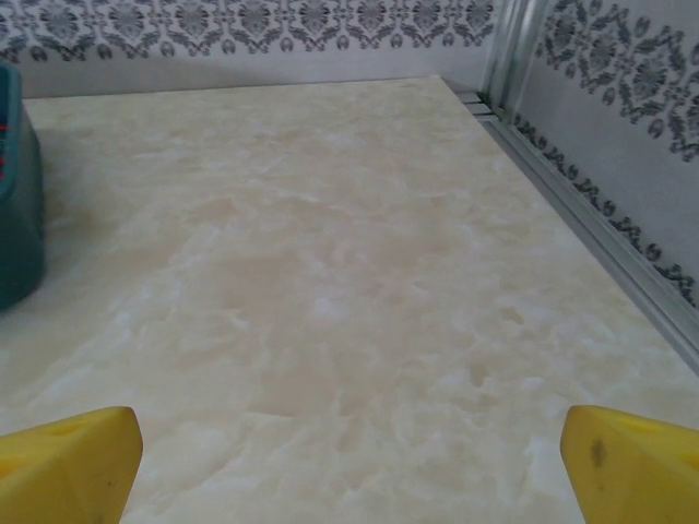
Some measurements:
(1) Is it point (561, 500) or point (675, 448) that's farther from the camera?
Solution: Point (561, 500).
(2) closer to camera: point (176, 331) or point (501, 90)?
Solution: Point (176, 331).
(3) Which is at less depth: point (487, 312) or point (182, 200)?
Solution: Point (487, 312).
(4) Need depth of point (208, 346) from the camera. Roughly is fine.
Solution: Approx. 23 centimetres.
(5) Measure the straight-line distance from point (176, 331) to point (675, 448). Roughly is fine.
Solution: Approx. 22 centimetres.
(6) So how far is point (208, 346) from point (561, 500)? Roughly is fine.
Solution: Approx. 18 centimetres.
